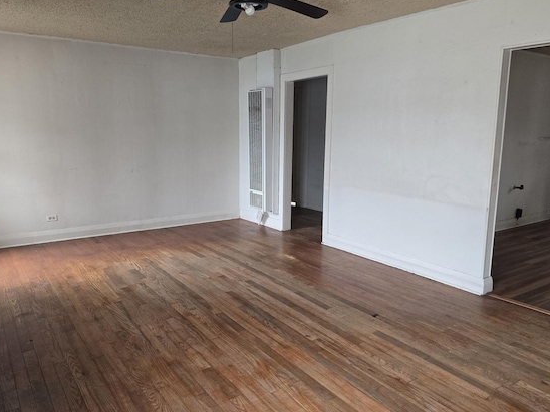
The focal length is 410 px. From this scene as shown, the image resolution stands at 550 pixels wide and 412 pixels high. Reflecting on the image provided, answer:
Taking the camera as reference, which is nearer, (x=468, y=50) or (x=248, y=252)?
(x=468, y=50)

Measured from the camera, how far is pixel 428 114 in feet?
13.3

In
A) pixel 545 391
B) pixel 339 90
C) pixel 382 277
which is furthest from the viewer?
pixel 339 90

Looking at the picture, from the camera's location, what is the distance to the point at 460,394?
7.53 ft

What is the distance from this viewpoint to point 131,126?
5.73 meters

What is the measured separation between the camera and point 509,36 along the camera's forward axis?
3390 millimetres

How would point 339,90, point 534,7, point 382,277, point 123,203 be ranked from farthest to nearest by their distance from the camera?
point 123,203, point 339,90, point 382,277, point 534,7

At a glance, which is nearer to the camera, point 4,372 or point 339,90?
point 4,372

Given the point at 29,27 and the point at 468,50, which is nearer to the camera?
the point at 468,50

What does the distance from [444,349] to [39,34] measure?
5.48 m

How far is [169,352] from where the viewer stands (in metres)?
2.67

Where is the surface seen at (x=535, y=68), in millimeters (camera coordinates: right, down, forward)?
(3844, -2033, 6105)

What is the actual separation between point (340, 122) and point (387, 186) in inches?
40.2

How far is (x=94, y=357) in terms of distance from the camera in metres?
2.59

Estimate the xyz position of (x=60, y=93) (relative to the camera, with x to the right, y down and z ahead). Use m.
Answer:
(-2.78, -1.46, 5.16)

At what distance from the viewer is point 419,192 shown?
165 inches

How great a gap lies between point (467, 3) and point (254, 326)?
332 centimetres

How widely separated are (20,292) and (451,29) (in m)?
4.61

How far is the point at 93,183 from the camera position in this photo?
18.2ft

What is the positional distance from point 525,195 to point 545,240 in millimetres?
1167

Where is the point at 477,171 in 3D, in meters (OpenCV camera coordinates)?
(1.81, -0.31, 3.69)

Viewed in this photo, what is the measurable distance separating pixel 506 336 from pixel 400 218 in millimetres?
1669

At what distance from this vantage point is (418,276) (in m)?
4.20
